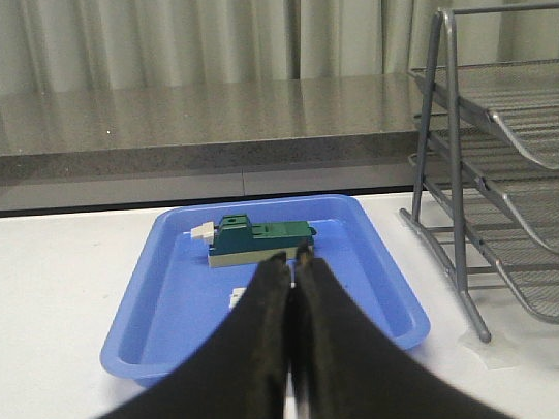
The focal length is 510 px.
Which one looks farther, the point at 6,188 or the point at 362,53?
the point at 362,53

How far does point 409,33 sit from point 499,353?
1.057m

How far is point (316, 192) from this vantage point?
77.3 centimetres

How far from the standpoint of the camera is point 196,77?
1.357m

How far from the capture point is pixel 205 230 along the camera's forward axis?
0.577 m

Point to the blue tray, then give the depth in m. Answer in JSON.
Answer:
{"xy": [165, 300], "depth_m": 0.519}

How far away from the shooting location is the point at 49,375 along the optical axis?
1.437ft

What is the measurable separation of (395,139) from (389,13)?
0.689 meters

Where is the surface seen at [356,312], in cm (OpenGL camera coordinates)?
(1.4, -1.8, -9.3)

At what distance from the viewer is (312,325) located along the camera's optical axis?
8.9cm

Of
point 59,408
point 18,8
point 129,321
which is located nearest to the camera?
point 59,408

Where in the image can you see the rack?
(517, 176)

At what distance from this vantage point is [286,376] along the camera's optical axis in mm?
96

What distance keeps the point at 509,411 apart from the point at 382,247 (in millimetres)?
206

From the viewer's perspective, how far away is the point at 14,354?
0.468m

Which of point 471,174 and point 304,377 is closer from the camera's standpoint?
point 304,377

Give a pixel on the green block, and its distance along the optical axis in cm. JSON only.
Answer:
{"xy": [258, 239], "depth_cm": 57.0}

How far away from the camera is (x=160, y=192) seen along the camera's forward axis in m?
0.769

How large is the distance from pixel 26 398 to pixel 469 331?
14.47 inches

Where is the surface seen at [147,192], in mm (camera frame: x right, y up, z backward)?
(-199, 26, -769)
